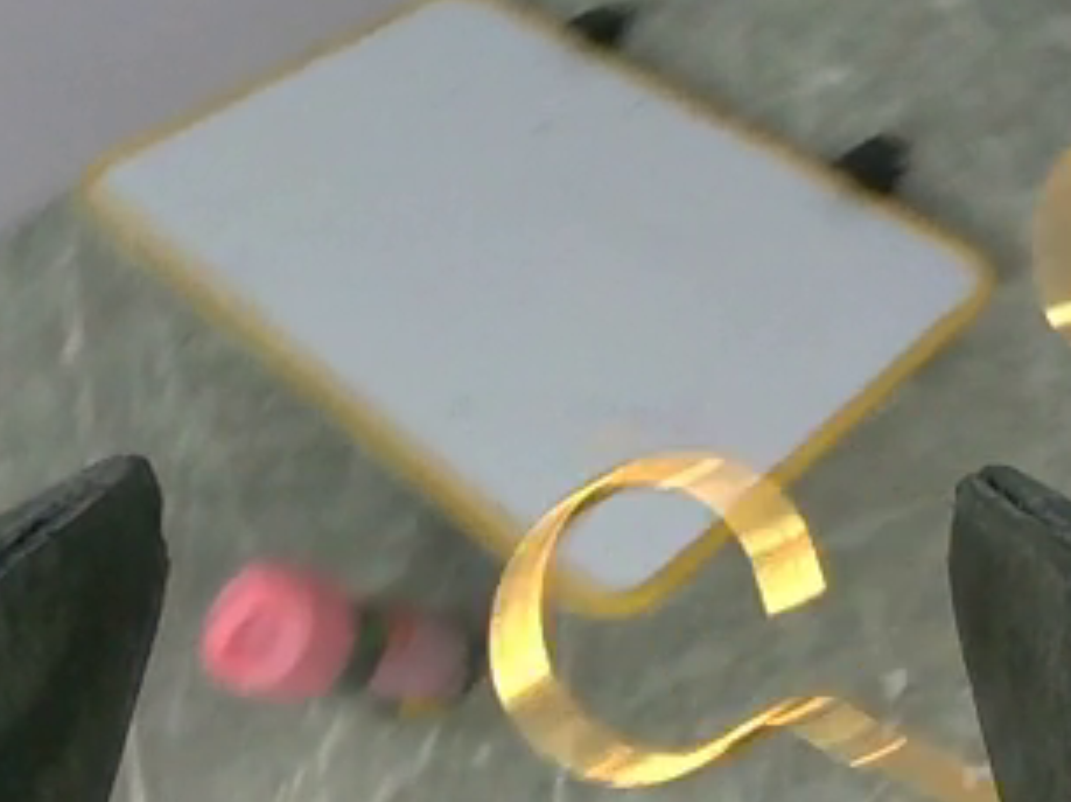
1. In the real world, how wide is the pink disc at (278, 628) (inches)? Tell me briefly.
Width-wise, the pink disc at (278, 628) comes in at 1.9 inches.
